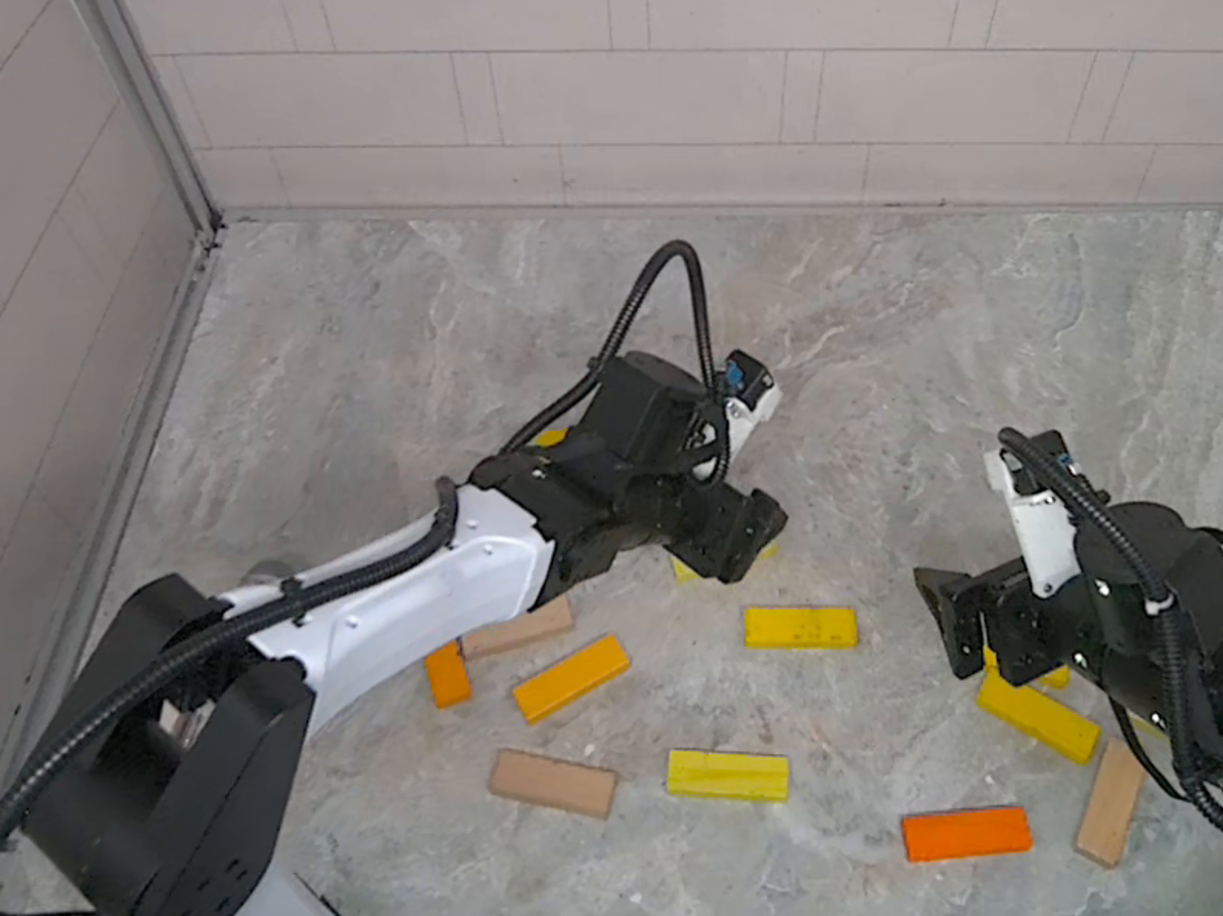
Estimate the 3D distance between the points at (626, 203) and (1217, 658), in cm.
82.0
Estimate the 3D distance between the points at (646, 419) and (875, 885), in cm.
39.7
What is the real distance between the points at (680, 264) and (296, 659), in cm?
35.2
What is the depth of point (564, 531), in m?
0.62
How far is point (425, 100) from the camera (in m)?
1.16
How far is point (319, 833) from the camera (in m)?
0.82
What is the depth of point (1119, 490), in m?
1.02
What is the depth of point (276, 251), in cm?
120.1
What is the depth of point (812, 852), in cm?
81.9
